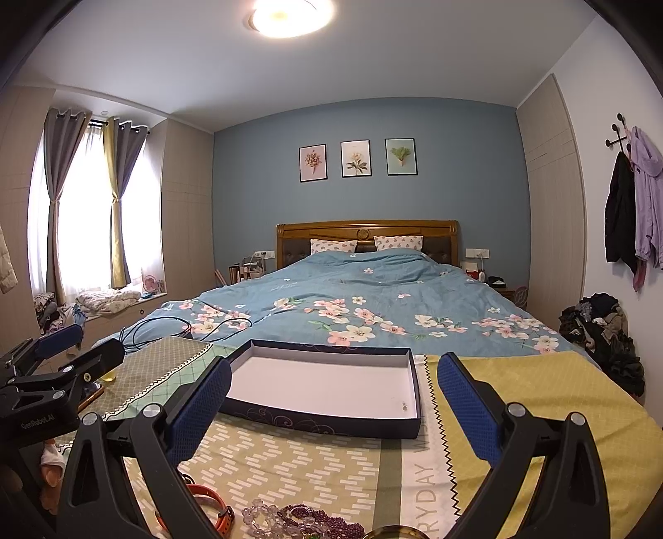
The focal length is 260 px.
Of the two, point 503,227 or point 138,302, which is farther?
point 503,227

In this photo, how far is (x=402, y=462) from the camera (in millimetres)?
211

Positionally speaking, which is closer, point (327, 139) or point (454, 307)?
point (454, 307)

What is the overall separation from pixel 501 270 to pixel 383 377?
2.461 metres

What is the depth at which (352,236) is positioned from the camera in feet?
7.883

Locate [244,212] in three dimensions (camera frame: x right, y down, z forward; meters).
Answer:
(-1.026, -0.874, 2.749)

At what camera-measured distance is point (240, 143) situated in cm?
260.2

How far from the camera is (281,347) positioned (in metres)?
0.462

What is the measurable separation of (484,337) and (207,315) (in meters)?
1.102

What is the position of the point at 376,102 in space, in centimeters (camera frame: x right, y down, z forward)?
(46.6, -195.8, 215.5)

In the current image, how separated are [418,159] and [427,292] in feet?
5.336

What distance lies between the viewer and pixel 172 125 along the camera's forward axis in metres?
1.953

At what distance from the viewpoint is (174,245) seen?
2.305 m

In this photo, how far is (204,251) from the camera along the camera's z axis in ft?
9.128

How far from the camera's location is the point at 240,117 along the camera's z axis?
2375 millimetres

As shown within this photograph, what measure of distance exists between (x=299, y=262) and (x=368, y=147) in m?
1.367

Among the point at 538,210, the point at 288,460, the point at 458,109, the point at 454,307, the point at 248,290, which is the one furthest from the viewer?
the point at 458,109

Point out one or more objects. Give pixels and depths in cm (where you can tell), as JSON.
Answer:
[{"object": "box", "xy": [404, 408], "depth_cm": 30.1}, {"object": "beads", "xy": [298, 518]}]
